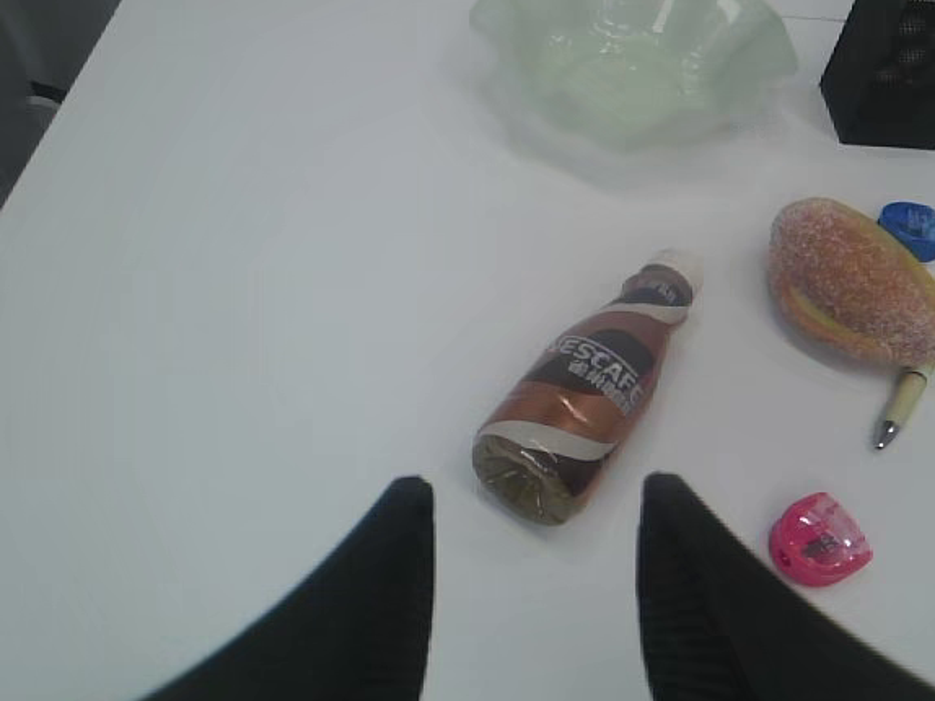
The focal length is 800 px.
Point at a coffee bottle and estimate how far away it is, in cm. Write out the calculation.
Pixel: (590, 393)
Edges: (544, 349), (644, 413)
Apparent span = sqrt((644 - 544)^2 + (413 - 349)^2) = 119 px
Actual span: about 5.5 cm
Distance from the camera = focal length * actual span / apparent span = 800 * 5.5 / 119 = 37.0 cm
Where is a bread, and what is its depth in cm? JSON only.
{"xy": [857, 277], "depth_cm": 40.9}
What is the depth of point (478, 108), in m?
0.560
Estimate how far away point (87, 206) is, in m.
0.479
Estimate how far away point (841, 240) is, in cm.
41.8
